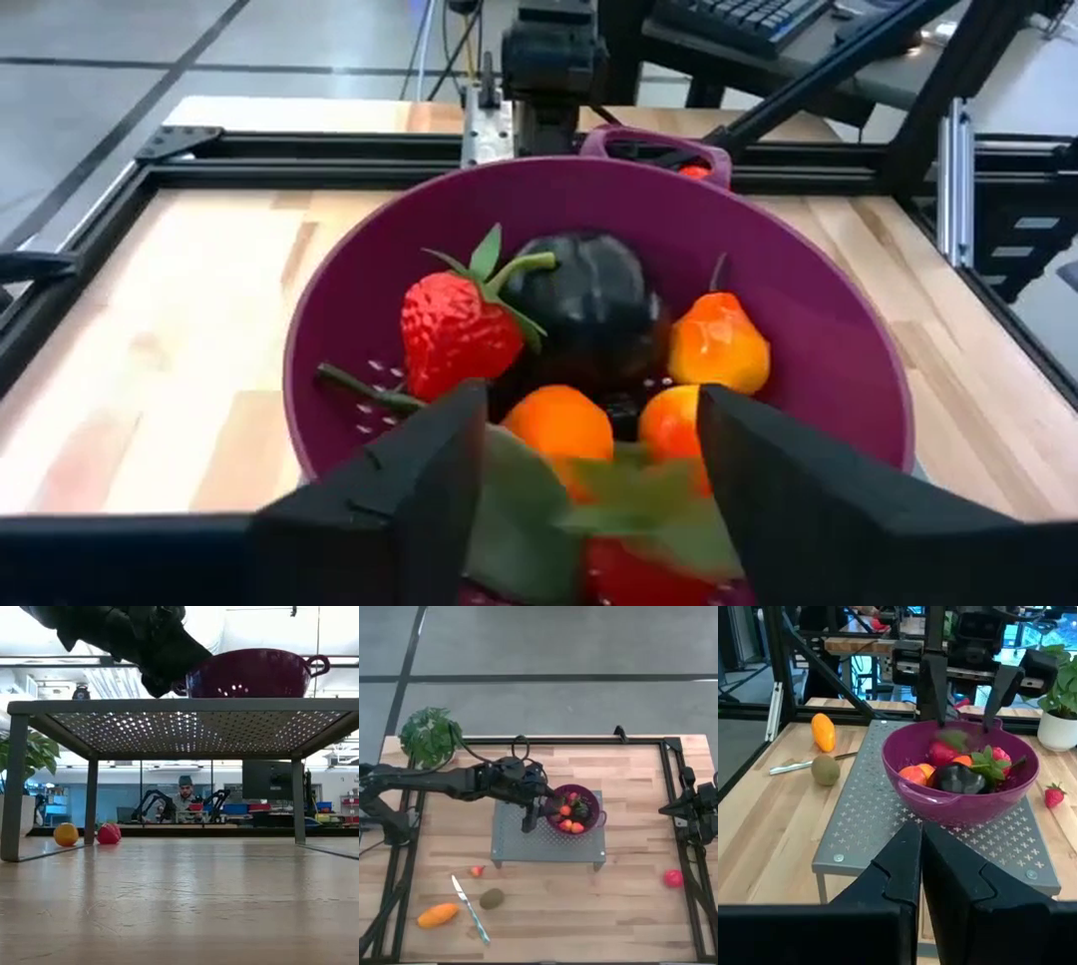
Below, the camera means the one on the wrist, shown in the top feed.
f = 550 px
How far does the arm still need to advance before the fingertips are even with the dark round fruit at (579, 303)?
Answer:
5.5 cm
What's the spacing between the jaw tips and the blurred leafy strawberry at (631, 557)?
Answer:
4.0 cm
